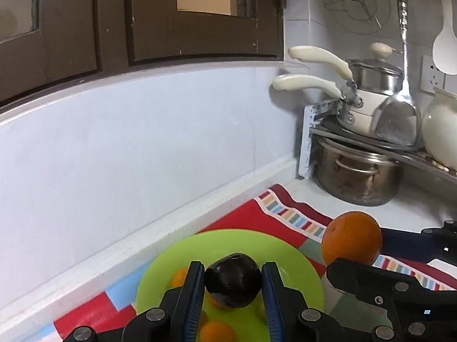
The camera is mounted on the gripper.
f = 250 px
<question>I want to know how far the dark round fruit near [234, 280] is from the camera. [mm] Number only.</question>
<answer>110</answer>
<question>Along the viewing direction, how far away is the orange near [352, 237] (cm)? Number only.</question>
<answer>12.7</answer>
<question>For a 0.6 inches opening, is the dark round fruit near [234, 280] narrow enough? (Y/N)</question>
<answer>N</answer>
